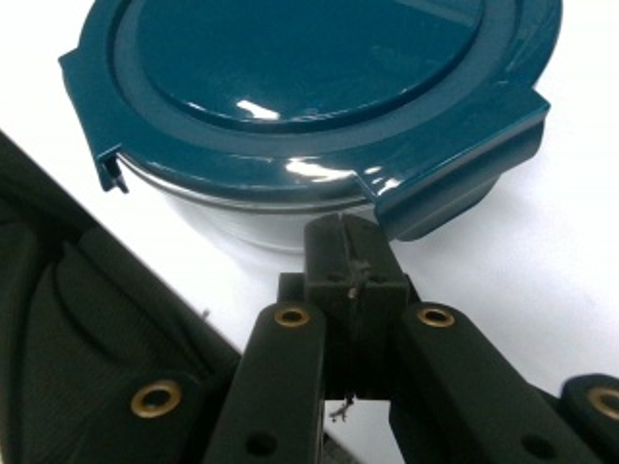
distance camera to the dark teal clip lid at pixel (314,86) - 9.6cm
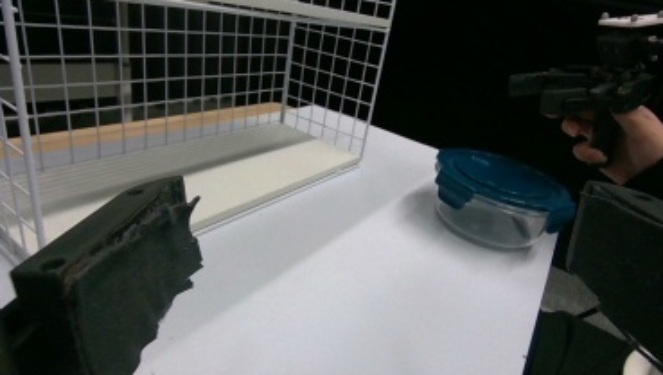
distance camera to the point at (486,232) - 41.2cm
